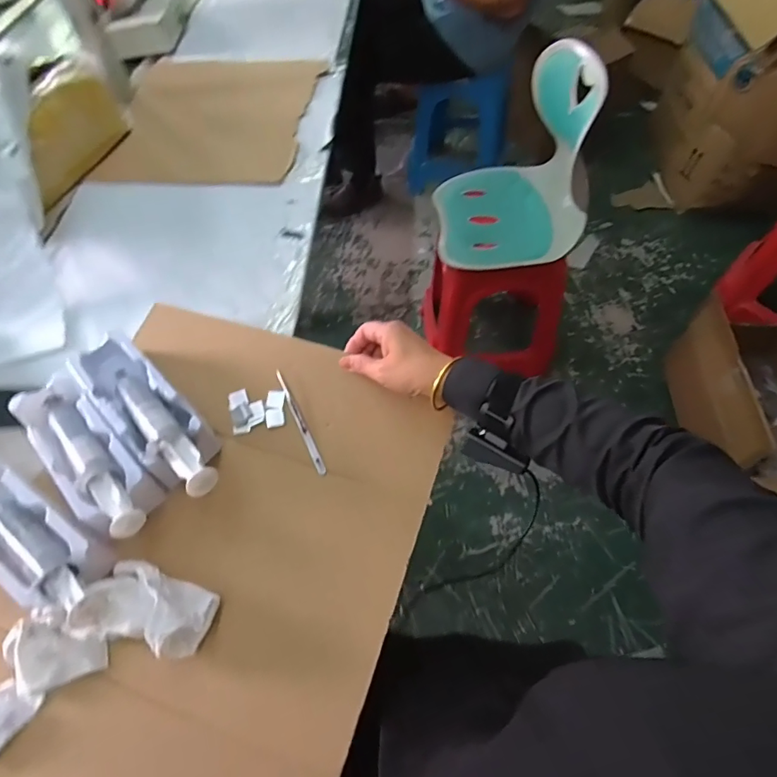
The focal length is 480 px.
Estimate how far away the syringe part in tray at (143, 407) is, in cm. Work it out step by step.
Opposite edges: (84, 353), (211, 490)
Actual size ≈ 20.0 cm
Size in the image = √((211 − 84)² + (490 − 353)²) = 187 px
Depth = focal length × actual size ÷ size in the image = 480 × 20.0 ÷ 187 = 51.3 cm
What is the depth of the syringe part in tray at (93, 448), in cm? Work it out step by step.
Opposite edges: (23, 392), (136, 532)
Actual size ≈ 18.8 cm
Size in the image = √((136 − 23)² + (532 − 392)²) = 180 px
Depth = focal length × actual size ÷ size in the image = 480 × 18.8 ÷ 180 = 50.1 cm
